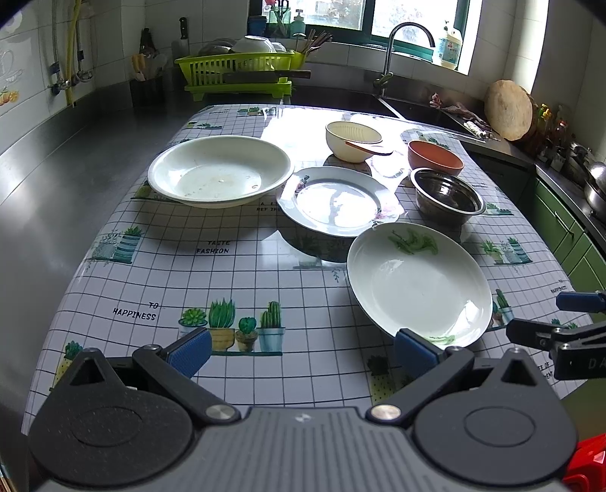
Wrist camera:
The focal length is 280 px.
The green dish rack at (x=214, y=64) lies at a distance from the cactus-print tablecloth at (x=235, y=273) of about 890 millimeters.
Between the spot at pixel (x=205, y=414) and the green dish rack at (x=214, y=64), the more distant from the lens is the green dish rack at (x=214, y=64).
A string stretched from the spot at pixel (x=155, y=134) to the spot at pixel (x=529, y=243) would measure 904 millimeters.
The depth of the cactus-print tablecloth at (x=235, y=273) is 305 millimeters.
The spot at pixel (x=203, y=72) lies at roughly 799 millimeters from the camera.
Of the spot at pixel (x=259, y=274) and the spot at pixel (x=155, y=134), the one sitting further away is the spot at pixel (x=155, y=134).
Going straight from the spot at pixel (x=298, y=390) to the spot at pixel (x=321, y=290) covers 112 millimeters.
Seen from the camera, the spot at pixel (x=529, y=243) lies at a depth of 394 millimeters.
